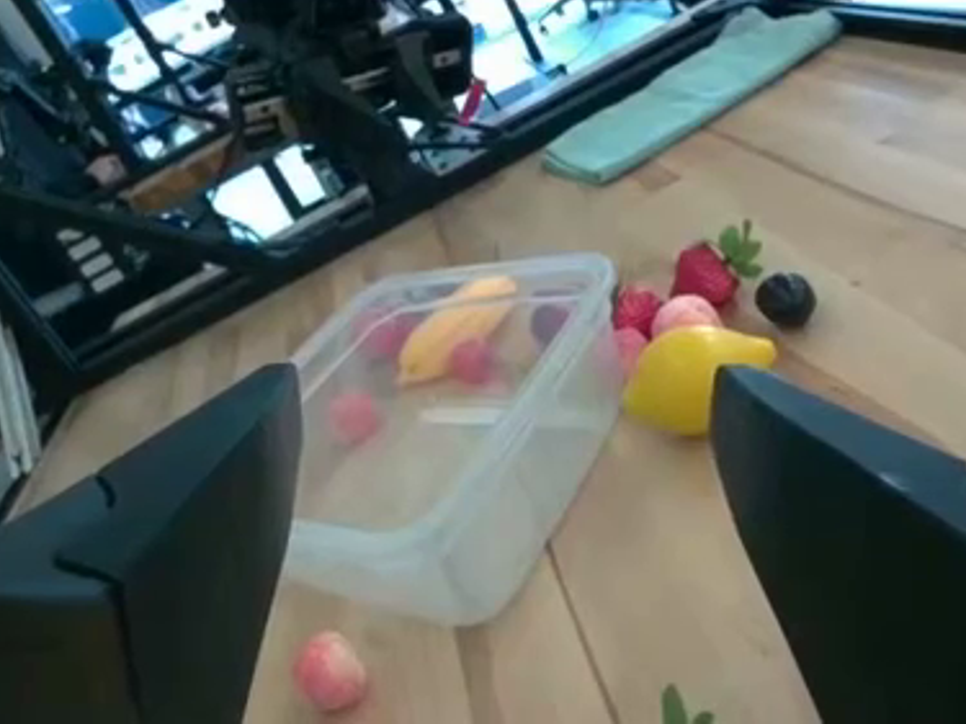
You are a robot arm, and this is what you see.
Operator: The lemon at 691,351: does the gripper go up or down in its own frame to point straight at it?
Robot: down
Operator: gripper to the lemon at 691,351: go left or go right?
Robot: right
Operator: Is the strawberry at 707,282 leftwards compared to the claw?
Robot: no
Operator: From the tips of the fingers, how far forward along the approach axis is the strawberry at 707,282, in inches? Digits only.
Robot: 11.1
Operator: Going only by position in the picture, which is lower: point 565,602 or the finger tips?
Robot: point 565,602
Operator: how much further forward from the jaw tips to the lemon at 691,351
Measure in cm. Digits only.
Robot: 20.6
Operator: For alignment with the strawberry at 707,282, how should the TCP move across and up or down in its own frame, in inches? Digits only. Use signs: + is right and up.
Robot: 4.4, -3.8
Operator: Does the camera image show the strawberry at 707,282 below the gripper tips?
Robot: no
